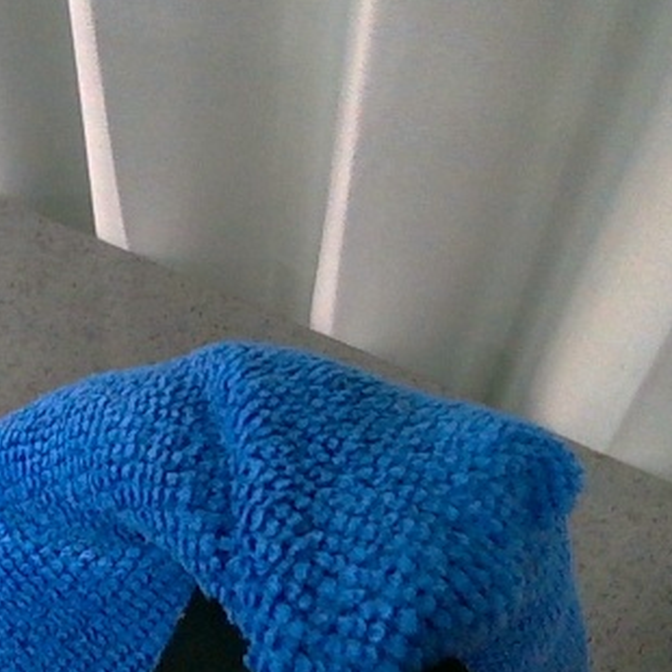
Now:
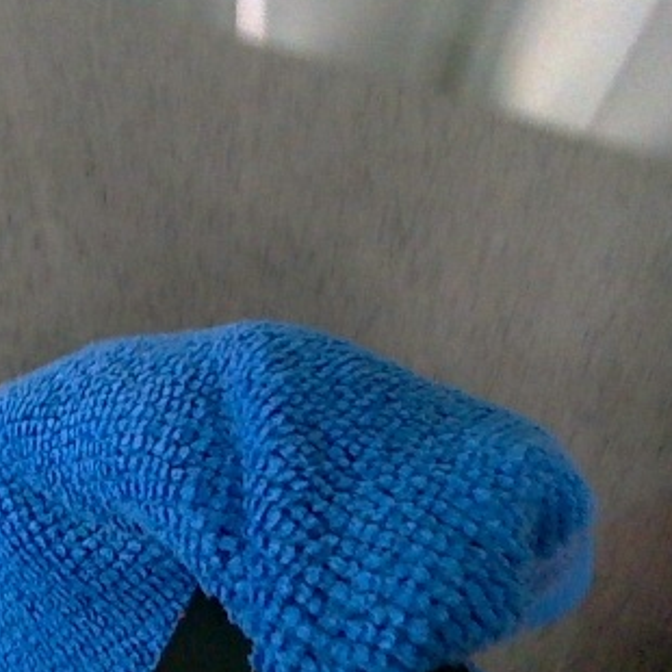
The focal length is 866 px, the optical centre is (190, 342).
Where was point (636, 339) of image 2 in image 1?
[637, 650]
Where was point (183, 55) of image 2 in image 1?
[262, 339]
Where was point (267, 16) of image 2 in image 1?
[337, 319]
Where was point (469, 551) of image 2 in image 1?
on the gripper
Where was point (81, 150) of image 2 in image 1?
hidden
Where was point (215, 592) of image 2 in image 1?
on the gripper
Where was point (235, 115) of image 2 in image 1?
hidden
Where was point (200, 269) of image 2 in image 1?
hidden
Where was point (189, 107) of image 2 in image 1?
hidden
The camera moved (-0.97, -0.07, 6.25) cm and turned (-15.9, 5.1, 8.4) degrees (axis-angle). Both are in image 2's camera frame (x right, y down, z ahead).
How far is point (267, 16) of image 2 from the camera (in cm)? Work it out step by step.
Same point in image 1: (337, 319)
Lens distortion: small
With the camera's turn undone = (337, 319) rotated by (15.9, -5.1, -8.4) degrees = (241, 56)
Disparity in y = 56 - 16 = 40 px
Pixels from centre = 56 - 342 = -286 px
Depth = (focal length * move down - pixels from centre * move ahead) / disparity = (866 * (-0.07) - (-286) * 6.25) / 40 = (-60.62 - (-1787.5)) / 40 = 1726.88 / 40 = 43.2 cm
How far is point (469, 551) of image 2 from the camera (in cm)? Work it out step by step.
Same point in image 1: it moves with the camera, so can't triangulate
Depth: about 7.5 cm
